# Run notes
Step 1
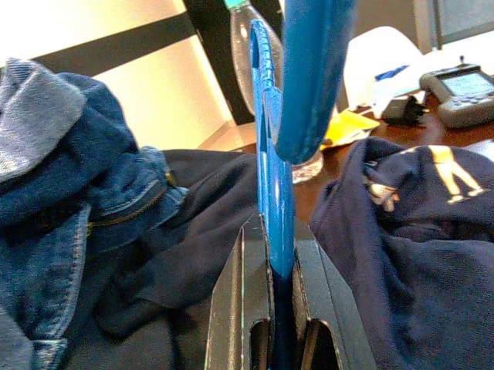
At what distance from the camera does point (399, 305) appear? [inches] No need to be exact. 7
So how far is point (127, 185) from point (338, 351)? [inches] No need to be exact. 7
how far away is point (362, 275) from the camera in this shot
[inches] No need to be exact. 7
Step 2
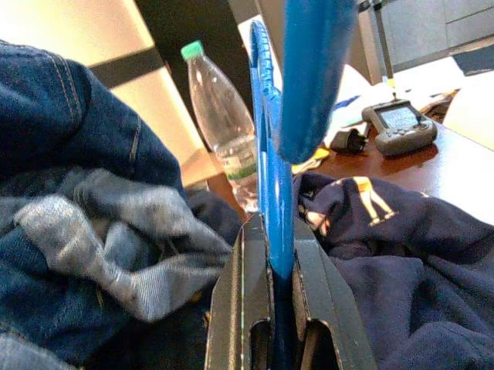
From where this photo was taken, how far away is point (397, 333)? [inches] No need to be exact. 7
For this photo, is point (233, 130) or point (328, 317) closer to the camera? point (328, 317)
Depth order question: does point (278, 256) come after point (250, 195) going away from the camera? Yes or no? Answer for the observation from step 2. no
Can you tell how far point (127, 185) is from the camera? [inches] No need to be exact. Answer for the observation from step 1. 8
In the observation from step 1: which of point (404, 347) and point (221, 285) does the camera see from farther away point (404, 347)
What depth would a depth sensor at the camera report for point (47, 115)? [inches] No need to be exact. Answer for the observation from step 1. 7
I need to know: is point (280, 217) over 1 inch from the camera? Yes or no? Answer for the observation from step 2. yes
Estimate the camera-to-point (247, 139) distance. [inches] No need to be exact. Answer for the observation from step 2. 18
